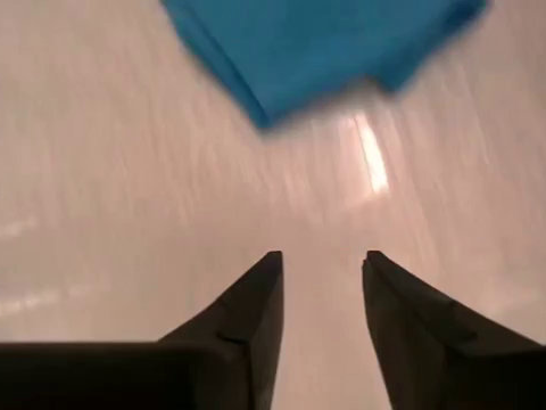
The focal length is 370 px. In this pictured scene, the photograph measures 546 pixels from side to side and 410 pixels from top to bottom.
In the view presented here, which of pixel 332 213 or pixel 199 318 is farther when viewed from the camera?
pixel 332 213

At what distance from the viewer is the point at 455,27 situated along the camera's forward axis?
0.839 ft

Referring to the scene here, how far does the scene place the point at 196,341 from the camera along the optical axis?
0.193ft

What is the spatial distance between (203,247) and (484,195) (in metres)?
0.202

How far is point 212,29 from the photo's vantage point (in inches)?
10.37

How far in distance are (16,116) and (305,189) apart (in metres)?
0.230

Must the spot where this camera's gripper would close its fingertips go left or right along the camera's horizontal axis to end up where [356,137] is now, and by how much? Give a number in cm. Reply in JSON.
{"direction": "right", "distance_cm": 4.5}

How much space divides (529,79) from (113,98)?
0.983 ft

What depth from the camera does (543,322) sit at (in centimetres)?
23.9

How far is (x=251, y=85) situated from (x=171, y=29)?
0.080 m

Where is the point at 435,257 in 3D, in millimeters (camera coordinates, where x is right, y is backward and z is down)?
(112, -251, 37)

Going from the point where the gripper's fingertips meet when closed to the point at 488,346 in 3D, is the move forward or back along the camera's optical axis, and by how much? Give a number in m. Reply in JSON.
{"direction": "back", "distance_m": 0.053}

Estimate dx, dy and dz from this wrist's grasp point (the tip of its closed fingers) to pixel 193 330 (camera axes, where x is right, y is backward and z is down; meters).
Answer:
(-0.028, 0.046, 0.002)

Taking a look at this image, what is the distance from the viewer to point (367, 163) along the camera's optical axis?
0.260m

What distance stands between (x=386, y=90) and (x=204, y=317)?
237 mm

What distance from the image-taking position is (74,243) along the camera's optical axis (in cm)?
28.4

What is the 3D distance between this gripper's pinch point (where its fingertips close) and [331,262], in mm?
156

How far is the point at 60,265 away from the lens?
0.286 metres

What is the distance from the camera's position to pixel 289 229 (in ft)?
0.870

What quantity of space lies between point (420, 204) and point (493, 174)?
0.054 metres

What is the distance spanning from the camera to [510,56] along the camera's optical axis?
0.250m

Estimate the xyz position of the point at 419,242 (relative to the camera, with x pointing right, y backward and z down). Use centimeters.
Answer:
(10.2, -25.2, 2.6)

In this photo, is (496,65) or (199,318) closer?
(199,318)

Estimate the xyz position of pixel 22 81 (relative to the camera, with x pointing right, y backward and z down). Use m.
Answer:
(-0.193, -0.290, -0.095)
